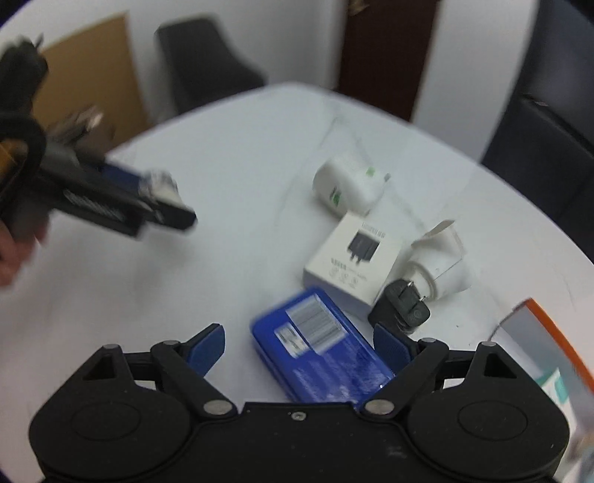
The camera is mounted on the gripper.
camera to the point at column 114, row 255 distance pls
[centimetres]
Depth: 23.7cm.

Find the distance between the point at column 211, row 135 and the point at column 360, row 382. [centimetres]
It's about 37.5cm.

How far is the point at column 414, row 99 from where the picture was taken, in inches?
Estimated at 65.8in.

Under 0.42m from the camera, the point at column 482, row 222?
yes

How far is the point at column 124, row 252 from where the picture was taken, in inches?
9.4in.

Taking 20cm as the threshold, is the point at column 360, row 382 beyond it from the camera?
no

